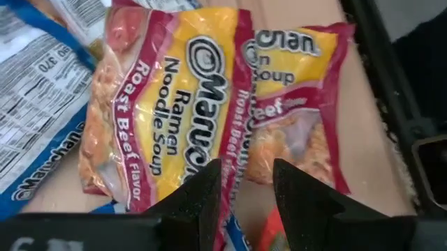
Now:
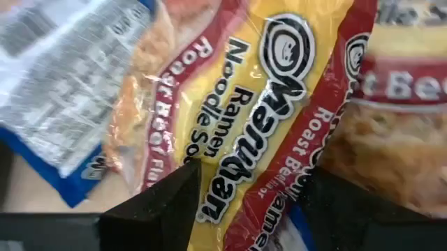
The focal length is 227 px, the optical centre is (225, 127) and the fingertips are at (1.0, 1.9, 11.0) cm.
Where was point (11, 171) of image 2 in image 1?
out of view
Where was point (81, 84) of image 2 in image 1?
[9, 117]
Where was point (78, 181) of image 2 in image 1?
[5, 203]
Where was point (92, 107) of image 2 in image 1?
[20, 136]
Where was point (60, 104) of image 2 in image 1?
out of view
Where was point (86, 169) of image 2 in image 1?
[17, 190]
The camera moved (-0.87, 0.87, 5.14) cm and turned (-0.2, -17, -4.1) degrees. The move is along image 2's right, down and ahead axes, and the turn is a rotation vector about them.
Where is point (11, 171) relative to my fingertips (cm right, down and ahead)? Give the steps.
In image 1: out of view, so can't triangulate
Depth by eye ≈ 20.0 cm
Right of the camera ≈ -19.1 cm
Down from the camera ≈ 3.9 cm
From the fingertips = (right, down, depth) - fingertips = (-19.1, 3.9, 20.0) - (1.0, 1.9, 11.0) = (-20.1, 2.0, 9.0) cm
Is that point where the fingertips would close? no
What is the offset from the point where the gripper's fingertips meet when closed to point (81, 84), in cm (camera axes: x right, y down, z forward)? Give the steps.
In image 1: (9, 117)
Lens distortion: small
With the camera's turn undone = (9, 117) rotated by (0.2, 17, 4.1) degrees = (112, 108)
Parallax in x = 112 - 81 = 31 px
Pixels from centre = 112 - 225 = -113 px
Depth = (focal length × move right - pixels from centre × move ahead) / parallax = (227 × (-0.87) - (-113) × 5.14) / 31 = (-197.49 - (-580.82)) / 31 = 383.33 / 31 = 12.4 cm
Right of the camera = (x - centre x) × depth / focal length = (81 - 225) × 12.4 / 227 = -7.9 cm
Down from the camera = (y - centre y) × depth / focal length = (84 - 127) × 12.4 / 227 = -2.3 cm
From the fingertips = (right, down, depth) - fingertips = (-7.9, -2.3, 12.4) - (1.0, 1.9, 11.0) = (-8.9, -4.2, 1.4) cm
Is that point where the fingertips would close? no
